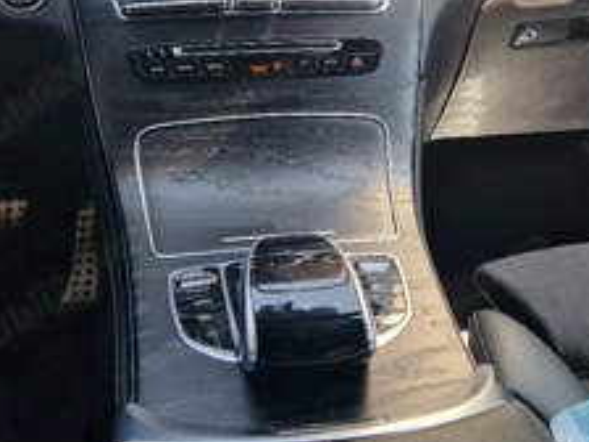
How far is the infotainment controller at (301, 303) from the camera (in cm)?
42.7
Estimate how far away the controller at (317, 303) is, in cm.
42.7
